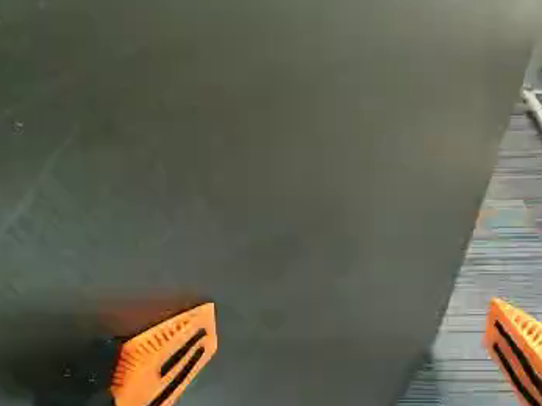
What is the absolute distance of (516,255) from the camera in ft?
3.803

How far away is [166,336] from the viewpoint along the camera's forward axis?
158mm

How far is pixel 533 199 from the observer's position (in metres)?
1.311

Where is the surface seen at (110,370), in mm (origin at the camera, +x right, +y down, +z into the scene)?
(-54, 57, 134)

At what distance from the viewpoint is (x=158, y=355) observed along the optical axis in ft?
0.495

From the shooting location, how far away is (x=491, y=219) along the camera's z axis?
1.284 meters

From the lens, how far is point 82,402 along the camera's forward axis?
0.411 feet

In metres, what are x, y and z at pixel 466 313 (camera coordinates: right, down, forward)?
(0.609, 0.346, 1.060)

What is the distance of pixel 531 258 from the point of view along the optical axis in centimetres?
113.8

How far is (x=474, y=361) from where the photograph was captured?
37.69 inches

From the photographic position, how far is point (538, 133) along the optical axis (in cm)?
156.3
